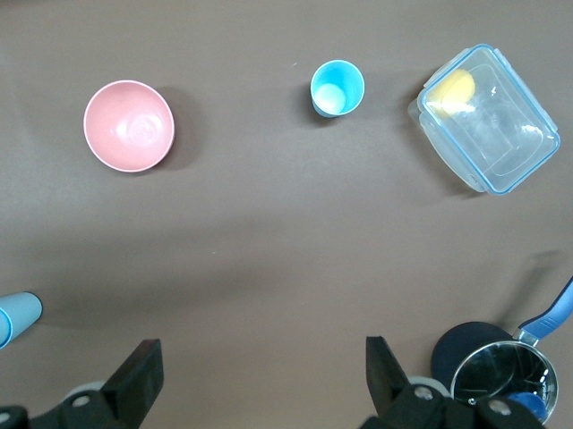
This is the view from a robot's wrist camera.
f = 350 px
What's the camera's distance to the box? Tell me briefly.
Looks like 53.0cm.
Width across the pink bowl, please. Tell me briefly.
Somewhere near 13.2cm.
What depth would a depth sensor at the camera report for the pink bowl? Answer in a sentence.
It's roughly 55.4cm from the lens.
